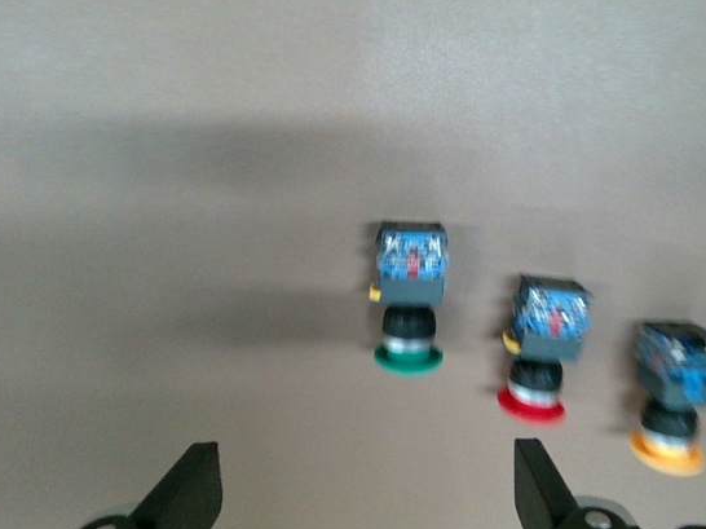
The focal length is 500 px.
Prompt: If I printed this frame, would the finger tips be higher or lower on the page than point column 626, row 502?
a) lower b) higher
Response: b

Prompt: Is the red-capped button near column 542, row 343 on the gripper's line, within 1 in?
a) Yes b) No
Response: b

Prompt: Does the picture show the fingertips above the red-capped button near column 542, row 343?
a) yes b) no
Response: b

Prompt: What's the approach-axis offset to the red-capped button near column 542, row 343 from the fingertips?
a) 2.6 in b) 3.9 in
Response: b

